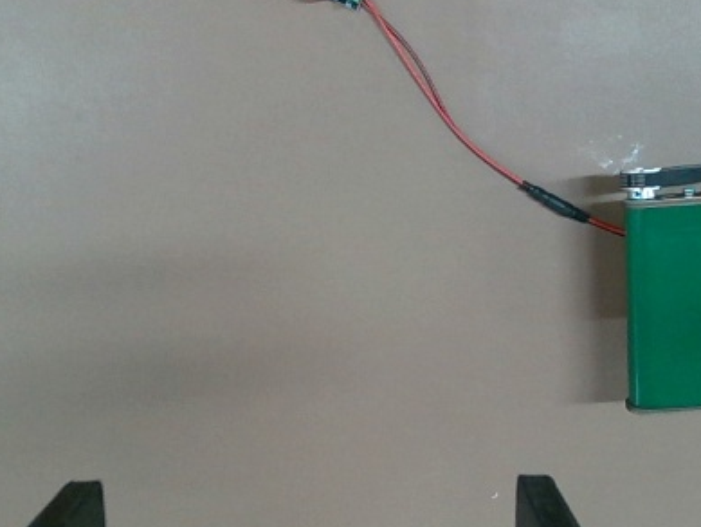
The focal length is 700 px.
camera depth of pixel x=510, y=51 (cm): 53.2
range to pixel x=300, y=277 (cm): 57.6
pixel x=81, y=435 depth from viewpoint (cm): 61.2
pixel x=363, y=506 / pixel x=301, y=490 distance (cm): 5.5
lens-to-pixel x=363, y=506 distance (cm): 61.4
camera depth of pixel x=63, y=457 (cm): 61.7
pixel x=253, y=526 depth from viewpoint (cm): 62.2
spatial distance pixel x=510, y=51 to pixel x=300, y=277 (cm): 24.5
